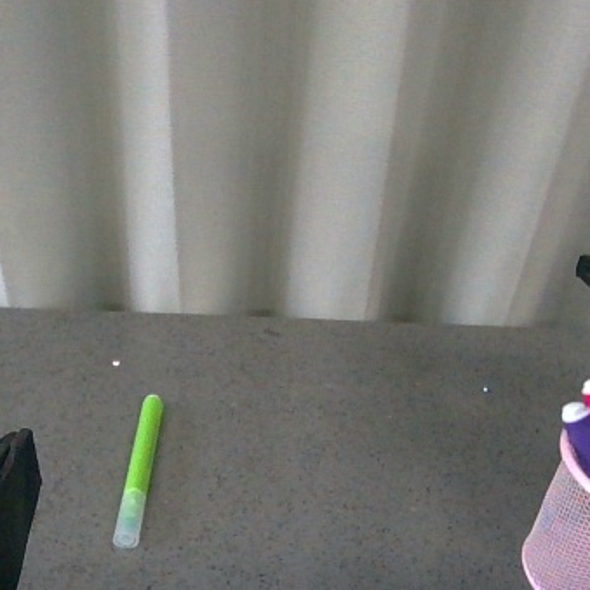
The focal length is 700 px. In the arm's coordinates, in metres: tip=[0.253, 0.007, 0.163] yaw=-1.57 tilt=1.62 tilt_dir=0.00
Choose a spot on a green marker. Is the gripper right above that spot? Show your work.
Green marker: at (140, 470)
Going straight down, the gripper lands: below the picture
Gap right in the picture ≈ -0.073 m
Gap up in the picture ≈ 0.286 m
Picture right, in the arm's axes = (cos(yaw), sin(yaw)) = (cos(-1.57), sin(-1.57)) = (0.001, -1.000)
Picture up, in the arm's axes = (-sin(yaw), cos(yaw)) = (1.000, 0.001)
Move = gap right · picture right + gap up · picture up = -0.073 · (0.001, -1.000) + 0.286 · (1.000, 0.001) = (0.286, 0.073) m
Target = tip + move = (0.253, 0.007) + (0.286, 0.073) = (0.539, 0.080) m
Length of the move = √(0.286² + 0.073²) = 0.295 m
Lined up (within 0.02 m)? 0.295 ≥ 0.02, so no
